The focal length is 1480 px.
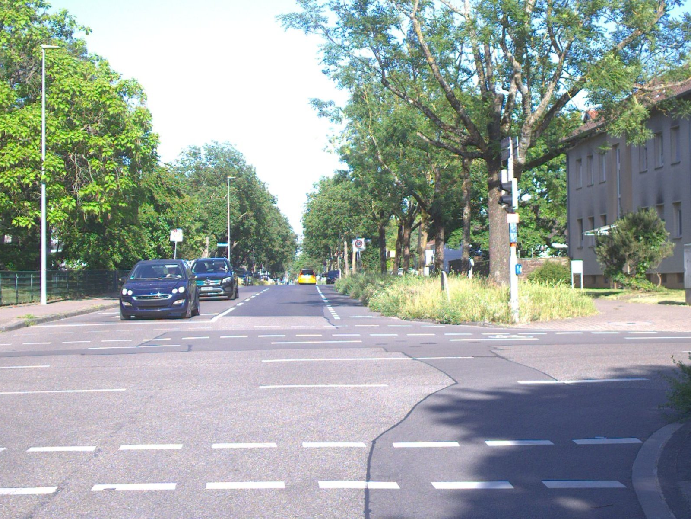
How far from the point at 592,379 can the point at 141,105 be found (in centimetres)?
3580

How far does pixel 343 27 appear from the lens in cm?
3710

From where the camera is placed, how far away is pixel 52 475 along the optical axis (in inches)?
396

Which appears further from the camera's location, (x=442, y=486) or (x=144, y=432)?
(x=144, y=432)

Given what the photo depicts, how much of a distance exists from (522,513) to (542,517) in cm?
13

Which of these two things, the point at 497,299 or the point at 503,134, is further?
the point at 503,134

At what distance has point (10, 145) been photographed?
48622 millimetres

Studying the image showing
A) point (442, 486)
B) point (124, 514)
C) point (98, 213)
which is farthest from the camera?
point (98, 213)

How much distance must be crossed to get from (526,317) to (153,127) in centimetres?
2317

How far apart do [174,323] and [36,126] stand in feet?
63.9

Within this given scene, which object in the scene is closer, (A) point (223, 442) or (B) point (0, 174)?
(A) point (223, 442)

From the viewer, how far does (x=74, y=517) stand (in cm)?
838

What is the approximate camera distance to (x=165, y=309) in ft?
115

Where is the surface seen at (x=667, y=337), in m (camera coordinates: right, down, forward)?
(5.43, 1.32, 25.03)

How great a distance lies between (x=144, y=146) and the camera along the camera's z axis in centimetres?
5326

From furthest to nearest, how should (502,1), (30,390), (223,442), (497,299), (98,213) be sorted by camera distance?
(98,213), (502,1), (497,299), (30,390), (223,442)

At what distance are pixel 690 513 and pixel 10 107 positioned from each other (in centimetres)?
4598

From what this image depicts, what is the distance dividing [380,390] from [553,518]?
25.7 feet

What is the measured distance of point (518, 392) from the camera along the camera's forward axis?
51.7 ft

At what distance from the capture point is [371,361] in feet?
66.2

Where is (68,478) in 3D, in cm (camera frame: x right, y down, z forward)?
(-187, 147, 998)

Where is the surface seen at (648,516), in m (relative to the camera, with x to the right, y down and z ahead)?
(1.75, 1.47, 8.55)

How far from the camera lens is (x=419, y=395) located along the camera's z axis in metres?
15.5
